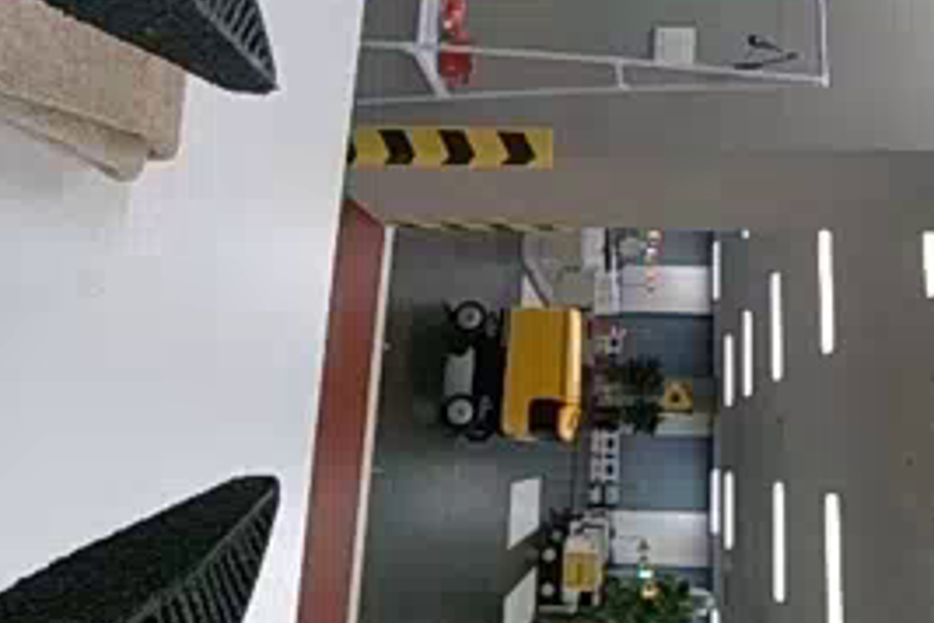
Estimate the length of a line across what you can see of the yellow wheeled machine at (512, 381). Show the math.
Physical size: about 70.2 cm
Endpoints: (512, 309), (512, 435)
Apparent size = 435 - 309 = 126 px
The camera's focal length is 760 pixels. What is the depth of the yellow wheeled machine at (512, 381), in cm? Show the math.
Depth = focal length * physical size / apparent size = 760 * 70.2 / 126 = 423.4 cm
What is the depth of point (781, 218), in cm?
288.7
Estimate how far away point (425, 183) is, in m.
2.65
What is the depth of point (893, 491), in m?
4.91
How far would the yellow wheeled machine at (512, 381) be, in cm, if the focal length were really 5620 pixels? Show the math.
Depth = focal length * physical size / apparent size = 5620 * 70.2 / 126 = 3131.1 cm
